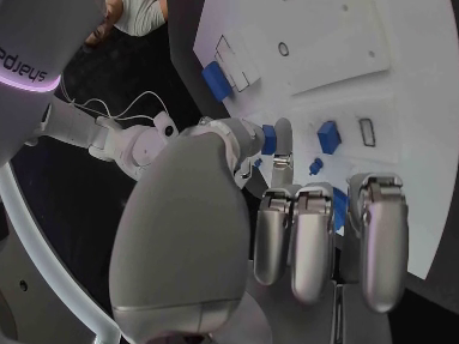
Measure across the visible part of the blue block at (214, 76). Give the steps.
True span ≈ 5.5 cm
Edge pixels: (208, 65), (225, 96)
Span in the image = √((225 − 208)² + (96 − 65)²) = 35 px
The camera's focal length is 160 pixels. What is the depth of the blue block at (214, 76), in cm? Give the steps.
Distance from the camera = focal length × true span ÷ span in the image = 160 × 5.5 ÷ 35 = 25.1 cm
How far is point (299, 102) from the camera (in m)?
0.172
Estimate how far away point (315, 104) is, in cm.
14.9
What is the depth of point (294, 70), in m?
0.141
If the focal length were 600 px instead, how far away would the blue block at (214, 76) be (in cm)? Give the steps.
Distance from the camera = focal length × true span ÷ span in the image = 600 × 5.5 ÷ 35 = 94.3 cm
